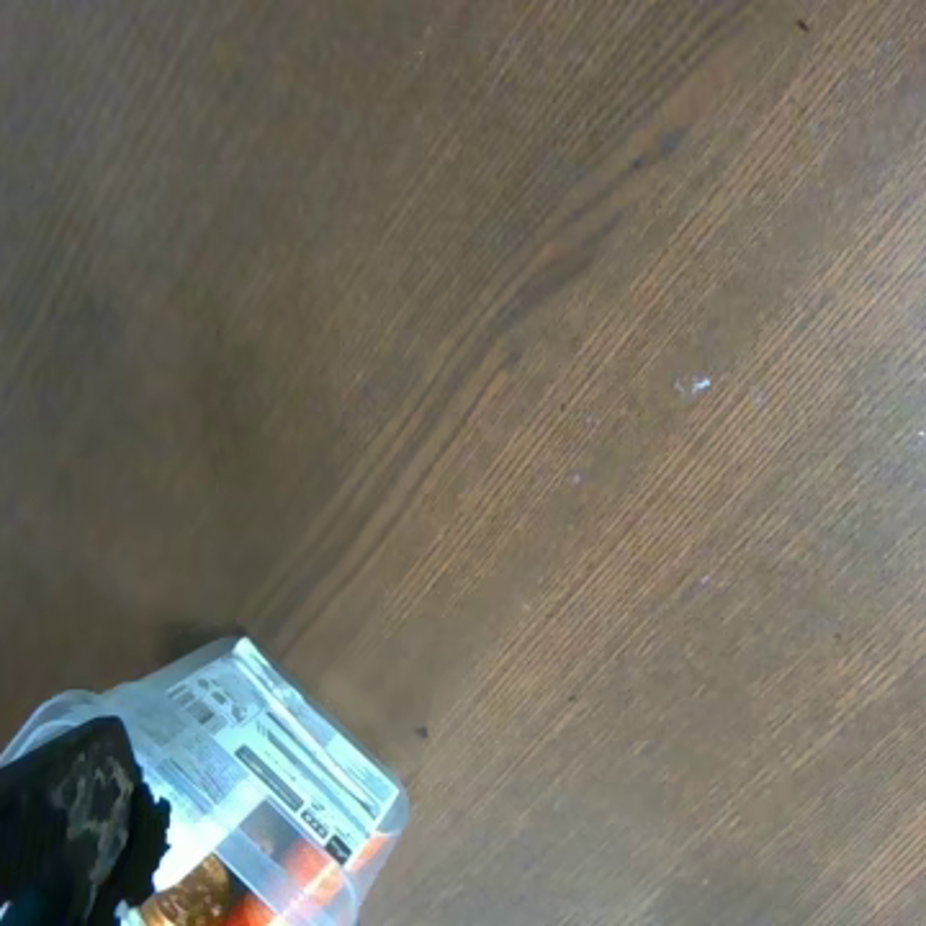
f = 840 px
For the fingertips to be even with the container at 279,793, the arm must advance 149 millimeters.
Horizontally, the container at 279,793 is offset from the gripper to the left.
